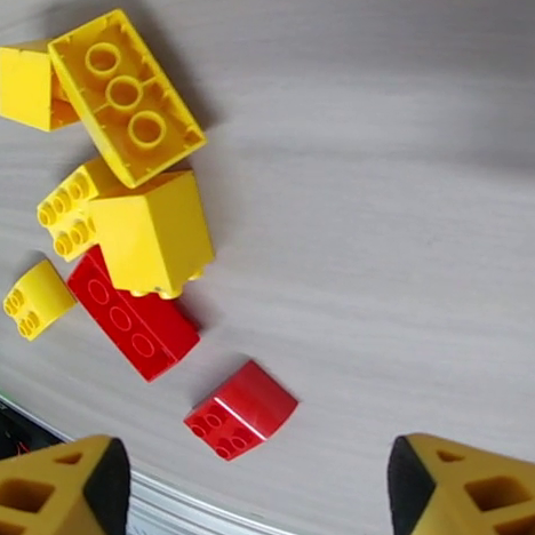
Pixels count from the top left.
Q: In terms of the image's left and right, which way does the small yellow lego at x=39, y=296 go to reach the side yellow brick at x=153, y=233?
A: right
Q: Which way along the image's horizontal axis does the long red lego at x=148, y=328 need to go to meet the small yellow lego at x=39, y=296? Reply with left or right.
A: left
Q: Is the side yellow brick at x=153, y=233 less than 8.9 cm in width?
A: yes
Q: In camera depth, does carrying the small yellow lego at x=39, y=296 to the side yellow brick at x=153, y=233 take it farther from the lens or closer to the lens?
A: closer
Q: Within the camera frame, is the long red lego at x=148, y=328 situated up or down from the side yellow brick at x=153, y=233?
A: down
